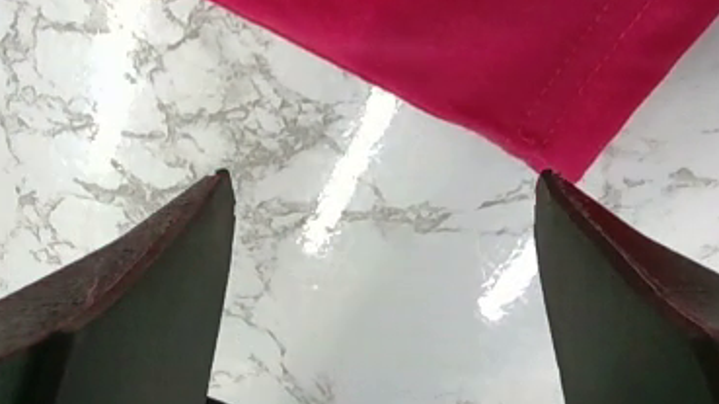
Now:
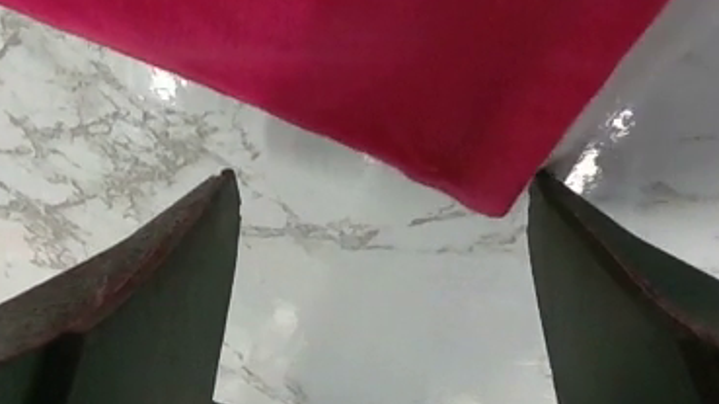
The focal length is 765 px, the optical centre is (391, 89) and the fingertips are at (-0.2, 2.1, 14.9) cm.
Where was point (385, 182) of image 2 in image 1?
[467, 166]
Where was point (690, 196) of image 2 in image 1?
[705, 180]
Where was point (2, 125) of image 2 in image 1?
[148, 111]
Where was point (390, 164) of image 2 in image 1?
[493, 142]
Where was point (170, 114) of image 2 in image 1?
[305, 102]
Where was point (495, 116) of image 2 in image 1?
[574, 105]
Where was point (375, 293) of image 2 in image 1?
[431, 278]
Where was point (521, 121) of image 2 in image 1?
[599, 106]
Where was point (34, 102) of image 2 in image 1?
[187, 89]
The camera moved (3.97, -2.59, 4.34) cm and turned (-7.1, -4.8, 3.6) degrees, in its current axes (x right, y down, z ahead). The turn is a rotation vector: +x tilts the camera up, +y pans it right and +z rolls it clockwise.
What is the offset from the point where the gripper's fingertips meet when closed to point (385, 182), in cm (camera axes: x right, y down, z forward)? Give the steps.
Match in image 1: (467, 166)
Lens distortion: small
With the camera's turn undone = (467, 166) rotated by (7.1, 4.8, -3.6) degrees = (534, 64)
Parallax in x = 534 − 385 = 149 px
Pixels from centre = 534 − 391 = 143 px
Depth = (focal length × move right − pixels from centre × move ahead) ÷ parallax = (765 × 3.97 − 143 × 4.34) ÷ 149 = (3037.05 − 620.62) ÷ 149 = 2416.43 ÷ 149 = 16.2 cm
Right of the camera = (x − centre x) × depth ÷ focal length = (385 − 391) × 16.2 ÷ 765 = -0.1 cm
Down from the camera = (y − centre y) × depth ÷ focal length = (182 − 89) × 16.2 ÷ 765 = 2.0 cm
Offset = (right, down, depth) − fingertips = (-0.1, 2.0, 16.2) − (-0.2, 2.1, 14.9) = (0.1, -0.1, 1.3) cm
If I closed now, would that point be between the fingertips? maybe
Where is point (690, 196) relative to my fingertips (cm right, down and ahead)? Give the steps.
Match in image 1: (705, 180)
Lens distortion: small
With the camera's turn undone = (705, 180) rotated by (7.1, 4.8, -3.6) degrees = (783, 64)
Parallax in y = 64 − 196 = -132 px
Pixels from centre = 64 − 89 = -25 px
Depth = (focal length × move down − pixels from centre × move ahead) ÷ parallax = (765 × (-2.59) − (-25) × 4.34) ÷ (-132) = (-1981.35 − (-108.5)) ÷ (-132) = -1872.85 ÷ (-132) = 14.2 cm
Right of the camera = (x − centre x) × depth ÷ focal length = (690 − 391) × 14.2 ÷ 765 = 5.6 cm
Down from the camera = (y − centre y) × depth ÷ focal length = (196 − 89) × 14.2 ÷ 765 = 2.0 cm
Offset = (right, down, depth) − fingertips = (5.6, 2.0, 14.2) − (-0.2, 2.1, 14.9) = (5.8, -0.1, -0.7) cm
If I closed now, would that point be between the fingertips? no
